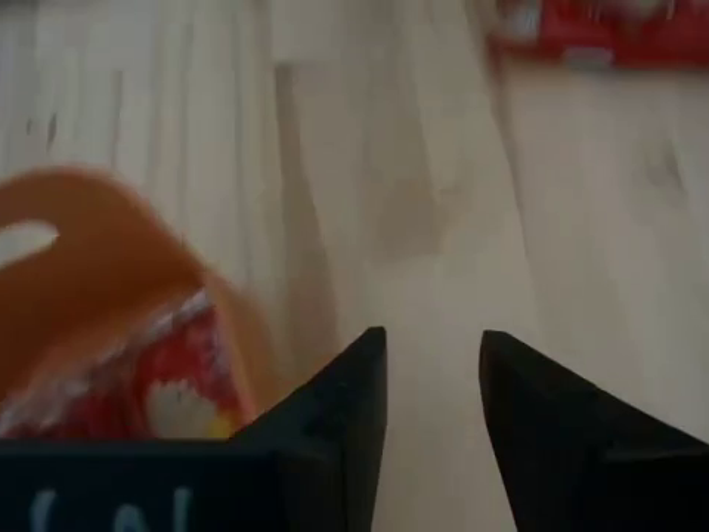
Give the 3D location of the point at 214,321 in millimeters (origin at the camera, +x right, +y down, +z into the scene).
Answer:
(-64, 26, 227)

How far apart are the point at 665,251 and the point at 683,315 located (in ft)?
0.12

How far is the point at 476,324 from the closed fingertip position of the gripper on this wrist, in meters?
0.15

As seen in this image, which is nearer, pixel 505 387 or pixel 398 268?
pixel 505 387

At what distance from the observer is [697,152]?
25.3 cm

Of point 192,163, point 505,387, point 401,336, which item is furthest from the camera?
point 192,163

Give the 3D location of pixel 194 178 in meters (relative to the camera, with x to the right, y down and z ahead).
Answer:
(-0.100, -0.056, 0.313)

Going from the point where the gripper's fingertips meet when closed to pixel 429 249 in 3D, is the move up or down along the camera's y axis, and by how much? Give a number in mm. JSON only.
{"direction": "up", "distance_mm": 30}

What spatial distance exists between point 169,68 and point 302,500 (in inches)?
14.14

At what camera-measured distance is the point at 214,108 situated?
1.066 ft

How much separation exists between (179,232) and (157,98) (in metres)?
0.10

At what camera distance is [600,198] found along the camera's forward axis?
257 millimetres

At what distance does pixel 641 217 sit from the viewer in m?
0.25

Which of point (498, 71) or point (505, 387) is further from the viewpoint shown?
point (498, 71)

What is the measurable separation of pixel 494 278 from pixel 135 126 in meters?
0.26

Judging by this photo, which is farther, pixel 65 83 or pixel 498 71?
pixel 65 83

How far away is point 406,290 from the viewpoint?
0.27 metres

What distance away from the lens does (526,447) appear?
7.6 cm

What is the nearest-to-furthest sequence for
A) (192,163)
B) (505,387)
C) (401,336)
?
(505,387), (401,336), (192,163)

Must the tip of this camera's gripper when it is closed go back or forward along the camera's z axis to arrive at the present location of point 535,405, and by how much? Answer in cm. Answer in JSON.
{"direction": "back", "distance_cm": 3.6}

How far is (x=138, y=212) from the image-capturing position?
0.660 ft

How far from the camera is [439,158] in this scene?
28.3 centimetres

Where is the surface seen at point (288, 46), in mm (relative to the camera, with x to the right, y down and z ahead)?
(-43, -147, 327)

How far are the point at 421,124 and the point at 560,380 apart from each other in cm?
24.0

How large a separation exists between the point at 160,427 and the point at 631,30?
1.072 ft

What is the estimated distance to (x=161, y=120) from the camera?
0.33 m

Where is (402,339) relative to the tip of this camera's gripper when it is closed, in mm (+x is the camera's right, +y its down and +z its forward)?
(6, 20, 151)
